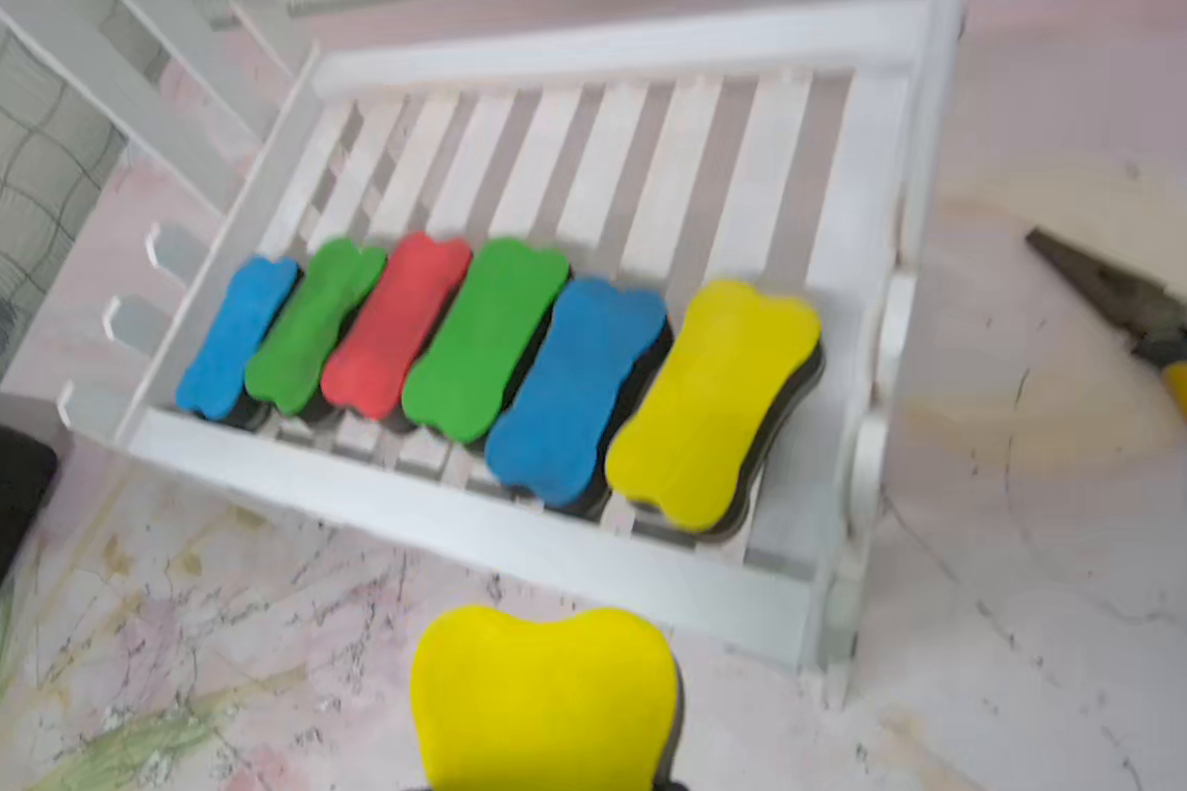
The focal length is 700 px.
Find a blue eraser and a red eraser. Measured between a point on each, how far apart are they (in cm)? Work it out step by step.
Blue eraser: at (608, 324), depth: about 22.1 cm
Red eraser: at (365, 372), depth: about 25.1 cm
Offset in the image plane: about 8.4 cm
Depth offset = 25.1 - 22.1 = 3.0 cm
Total distance = sqrt(offset in the image plane^2 + depth offset^2) = sqrt(8.4^2 + 3.0^2) = 8.9 cm
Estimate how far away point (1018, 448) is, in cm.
30.1
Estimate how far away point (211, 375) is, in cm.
28.4
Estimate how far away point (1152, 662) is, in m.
0.258
